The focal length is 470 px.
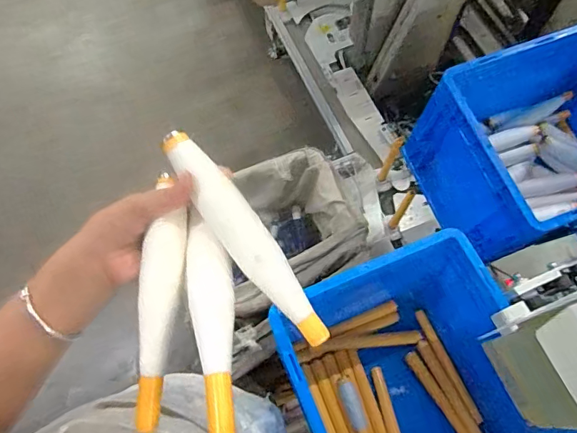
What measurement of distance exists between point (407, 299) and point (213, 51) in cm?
128.9

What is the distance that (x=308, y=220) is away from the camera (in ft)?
4.42

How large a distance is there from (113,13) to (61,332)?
6.074ft

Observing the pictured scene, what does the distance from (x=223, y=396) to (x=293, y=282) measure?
96 millimetres

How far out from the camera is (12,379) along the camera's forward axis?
0.38 metres

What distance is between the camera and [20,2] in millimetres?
1930

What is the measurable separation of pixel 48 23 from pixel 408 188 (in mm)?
1607

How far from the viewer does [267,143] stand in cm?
164.6

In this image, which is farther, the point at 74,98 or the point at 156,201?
the point at 74,98

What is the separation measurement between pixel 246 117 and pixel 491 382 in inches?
46.54

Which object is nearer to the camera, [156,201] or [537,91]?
[156,201]

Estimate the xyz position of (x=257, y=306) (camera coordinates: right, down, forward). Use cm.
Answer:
(-7.1, 20.8, 109.4)

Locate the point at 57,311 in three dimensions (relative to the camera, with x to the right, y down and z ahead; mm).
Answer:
(-187, 77, 386)

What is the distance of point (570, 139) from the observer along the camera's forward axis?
89.3 cm

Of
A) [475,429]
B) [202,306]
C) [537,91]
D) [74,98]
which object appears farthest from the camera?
[74,98]

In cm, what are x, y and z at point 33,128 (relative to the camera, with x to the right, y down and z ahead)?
(-93.3, -32.1, 172.2)

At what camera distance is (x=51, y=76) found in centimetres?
181.1

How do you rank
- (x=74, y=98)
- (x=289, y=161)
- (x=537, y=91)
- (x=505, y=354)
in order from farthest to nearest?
(x=74, y=98) → (x=289, y=161) → (x=537, y=91) → (x=505, y=354)

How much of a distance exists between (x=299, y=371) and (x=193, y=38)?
5.063 ft

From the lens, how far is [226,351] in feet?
1.16

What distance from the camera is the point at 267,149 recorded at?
1645mm

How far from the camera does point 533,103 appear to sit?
946mm

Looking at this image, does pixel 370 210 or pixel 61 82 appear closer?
pixel 370 210
